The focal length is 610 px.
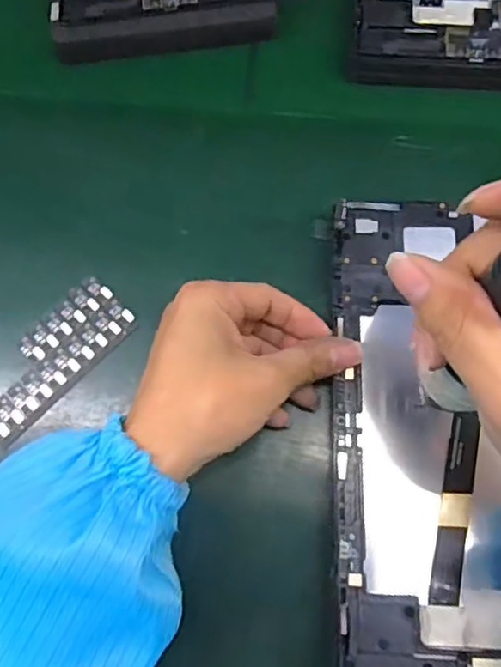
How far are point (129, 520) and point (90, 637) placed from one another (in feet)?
0.146

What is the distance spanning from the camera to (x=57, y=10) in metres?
0.392

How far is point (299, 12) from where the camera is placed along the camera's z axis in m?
0.404

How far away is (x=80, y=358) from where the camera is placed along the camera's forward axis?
1.153ft

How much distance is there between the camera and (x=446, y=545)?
30.0 cm

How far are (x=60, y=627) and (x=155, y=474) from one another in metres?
0.065

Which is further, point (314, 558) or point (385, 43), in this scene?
point (385, 43)

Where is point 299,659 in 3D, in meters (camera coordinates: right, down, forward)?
(0.024, 0.158, 0.318)

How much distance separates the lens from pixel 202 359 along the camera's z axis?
0.912ft

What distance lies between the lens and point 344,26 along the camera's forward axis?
15.88 inches

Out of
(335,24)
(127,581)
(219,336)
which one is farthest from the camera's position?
(335,24)

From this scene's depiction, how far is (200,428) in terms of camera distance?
26.9cm

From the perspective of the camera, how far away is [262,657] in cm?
32.0

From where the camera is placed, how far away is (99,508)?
0.826 feet

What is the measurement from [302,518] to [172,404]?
10.8cm

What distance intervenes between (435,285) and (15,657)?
0.678 feet

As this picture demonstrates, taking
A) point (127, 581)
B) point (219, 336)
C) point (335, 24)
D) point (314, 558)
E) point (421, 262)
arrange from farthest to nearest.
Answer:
point (335, 24) > point (314, 558) > point (219, 336) > point (127, 581) > point (421, 262)

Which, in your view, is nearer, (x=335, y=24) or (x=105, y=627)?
(x=105, y=627)

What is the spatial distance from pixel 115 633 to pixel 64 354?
0.156m

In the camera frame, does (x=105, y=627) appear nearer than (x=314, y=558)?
Yes

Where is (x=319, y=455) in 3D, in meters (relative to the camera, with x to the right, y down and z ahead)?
(0.037, 0.064, 0.337)

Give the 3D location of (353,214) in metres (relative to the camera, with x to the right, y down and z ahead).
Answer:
(0.057, -0.067, 0.334)

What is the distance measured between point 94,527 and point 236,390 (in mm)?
80
